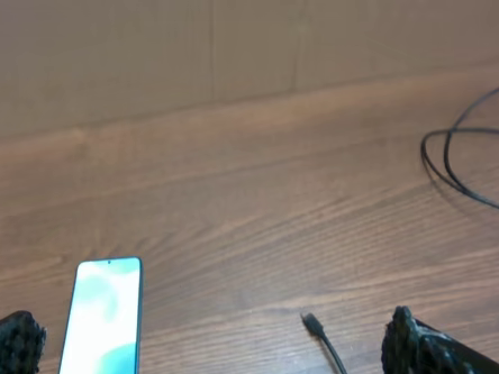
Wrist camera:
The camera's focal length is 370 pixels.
the phone vertical misalignment, end effector frame - down 0.219 m
gripper approach offset of the phone - 0.180 m
the phone side-to-side offset relative to the gripper - left 0.114 m
